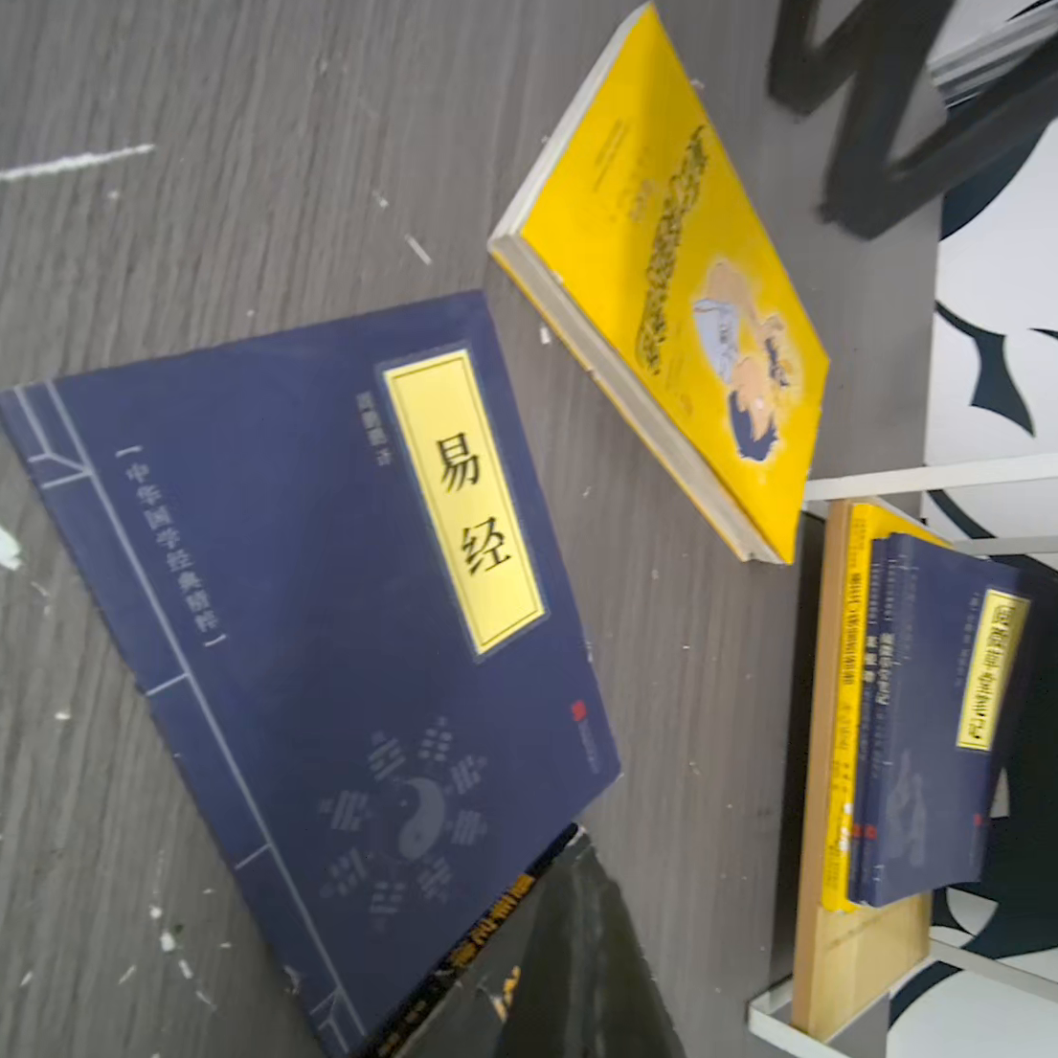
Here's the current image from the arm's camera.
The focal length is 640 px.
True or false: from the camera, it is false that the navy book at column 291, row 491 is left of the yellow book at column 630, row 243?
False.

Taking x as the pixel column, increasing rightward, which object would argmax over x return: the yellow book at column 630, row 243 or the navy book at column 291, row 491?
The yellow book.

